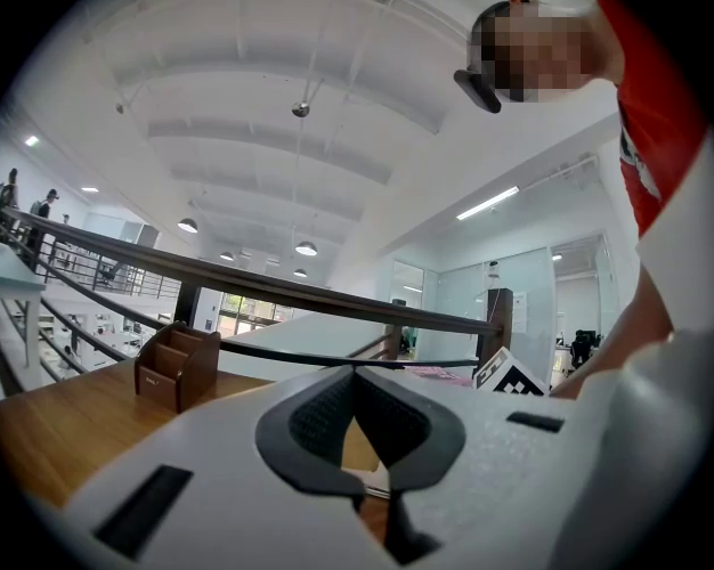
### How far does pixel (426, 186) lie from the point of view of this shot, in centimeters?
About 197.0 cm from the camera.

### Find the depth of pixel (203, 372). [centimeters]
It's about 25.0 cm away.

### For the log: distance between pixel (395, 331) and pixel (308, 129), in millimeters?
3556 mm

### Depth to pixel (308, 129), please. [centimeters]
Around 224.5 cm.

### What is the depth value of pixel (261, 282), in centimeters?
Estimated at 47.8 cm.

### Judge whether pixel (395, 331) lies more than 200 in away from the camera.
Nope.

